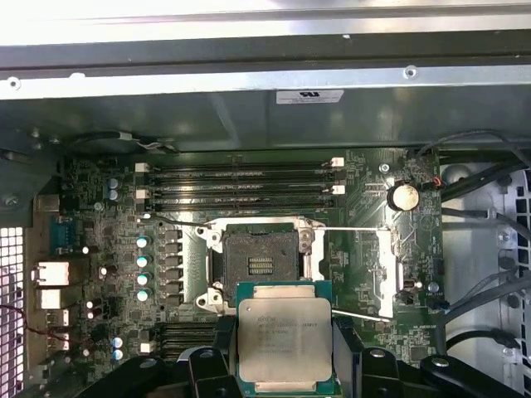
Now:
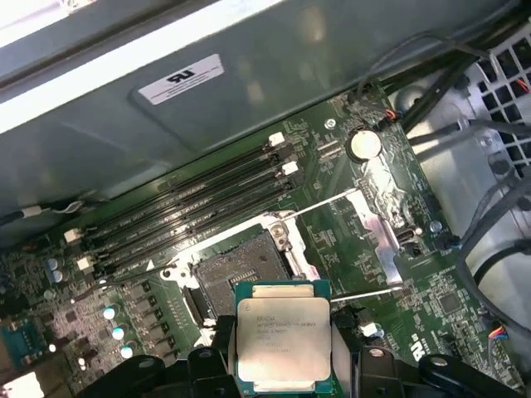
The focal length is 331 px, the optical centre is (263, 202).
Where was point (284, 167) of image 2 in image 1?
[334, 187]
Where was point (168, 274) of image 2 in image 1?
[201, 231]
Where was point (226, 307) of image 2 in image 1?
[237, 278]
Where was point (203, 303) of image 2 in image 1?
[220, 267]
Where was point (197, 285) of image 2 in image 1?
[221, 251]
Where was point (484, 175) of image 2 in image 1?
[491, 263]
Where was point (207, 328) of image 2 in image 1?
[214, 289]
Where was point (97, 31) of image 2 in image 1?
[290, 53]
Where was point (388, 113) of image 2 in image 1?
[436, 180]
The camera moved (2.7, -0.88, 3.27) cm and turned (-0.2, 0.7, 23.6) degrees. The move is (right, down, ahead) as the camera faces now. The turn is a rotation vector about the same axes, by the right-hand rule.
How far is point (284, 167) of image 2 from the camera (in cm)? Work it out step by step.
In image 1: (334, 187)
Lens distortion: small
Corrected for the turn = (334, 187) rotated by (0.2, -0.7, -23.6) degrees = (318, 160)
Shift in x = 318 − 284 = 34 px
Pixels from centre = 318 − 263 = 55 px
Depth = (focal length × move right − pixels from centre × move ahead) ÷ shift = (331 × 2.7 − 55 × 3.27) ÷ 34 = (893.7 − 179.85) ÷ 34 = 713.85 ÷ 34 = 21.0 cm
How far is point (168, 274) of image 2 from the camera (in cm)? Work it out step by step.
In image 1: (201, 231)
Lens distortion: small
Corrected for the turn = (201, 231) rotated by (0.2, -0.7, -23.6) degrees = (214, 253)
Shift in x = 214 − 168 = 46 px
Pixels from centre = 214 − 263 = -49 px
Depth = (focal length × move right − pixels from centre × move ahead) ÷ shift = (331 × 2.7 − (-49) × 3.27) ÷ 46 = (893.7 − (-160.23)) ÷ 46 = 1053.93 ÷ 46 = 22.9 cm
